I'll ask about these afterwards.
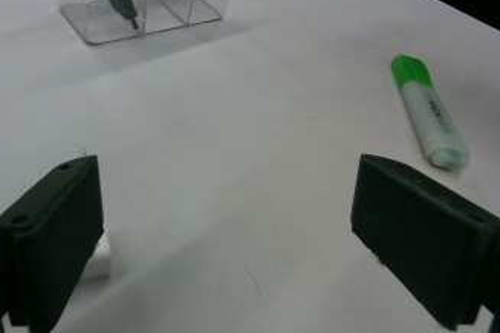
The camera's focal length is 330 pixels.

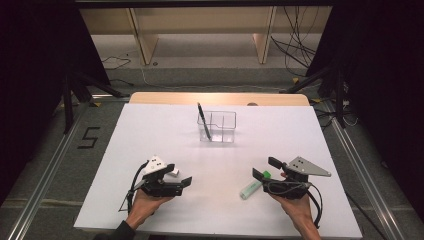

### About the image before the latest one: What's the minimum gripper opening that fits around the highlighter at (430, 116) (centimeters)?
Roughly 2.7 cm.

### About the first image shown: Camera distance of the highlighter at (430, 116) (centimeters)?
23.4 cm or so.

